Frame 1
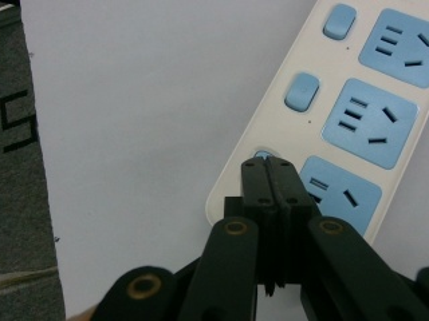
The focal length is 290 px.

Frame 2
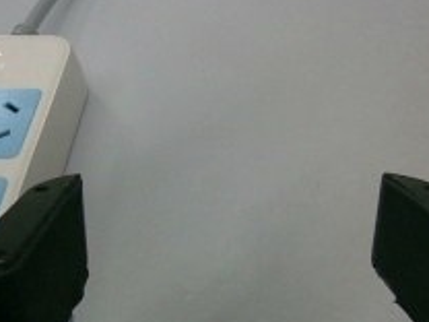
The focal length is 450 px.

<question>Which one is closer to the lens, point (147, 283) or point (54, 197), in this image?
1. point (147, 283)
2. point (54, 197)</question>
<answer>2</answer>
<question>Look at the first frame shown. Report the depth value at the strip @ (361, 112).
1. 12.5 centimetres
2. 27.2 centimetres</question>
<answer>1</answer>
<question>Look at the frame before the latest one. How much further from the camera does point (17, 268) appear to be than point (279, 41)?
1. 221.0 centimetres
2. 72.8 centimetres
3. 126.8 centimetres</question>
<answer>2</answer>
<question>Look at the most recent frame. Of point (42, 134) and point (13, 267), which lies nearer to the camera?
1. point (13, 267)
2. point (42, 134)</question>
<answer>1</answer>
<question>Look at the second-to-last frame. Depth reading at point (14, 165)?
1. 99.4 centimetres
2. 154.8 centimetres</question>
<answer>1</answer>
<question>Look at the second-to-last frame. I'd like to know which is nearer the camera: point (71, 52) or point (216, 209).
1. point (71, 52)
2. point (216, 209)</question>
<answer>2</answer>
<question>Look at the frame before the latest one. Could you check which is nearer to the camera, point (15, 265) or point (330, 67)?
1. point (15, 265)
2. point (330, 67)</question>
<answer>2</answer>
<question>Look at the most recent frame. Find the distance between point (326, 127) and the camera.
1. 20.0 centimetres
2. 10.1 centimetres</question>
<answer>1</answer>
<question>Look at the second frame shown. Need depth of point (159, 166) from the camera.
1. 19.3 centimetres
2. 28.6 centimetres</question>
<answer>1</answer>
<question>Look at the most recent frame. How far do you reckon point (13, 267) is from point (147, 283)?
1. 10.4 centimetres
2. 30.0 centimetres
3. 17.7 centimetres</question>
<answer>1</answer>
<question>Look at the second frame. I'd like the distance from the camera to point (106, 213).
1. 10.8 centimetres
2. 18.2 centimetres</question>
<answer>2</answer>
